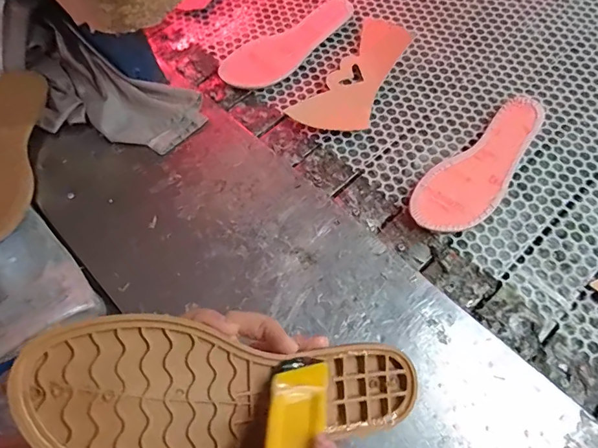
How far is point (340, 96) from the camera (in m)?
0.585
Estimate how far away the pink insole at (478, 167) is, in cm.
50.7
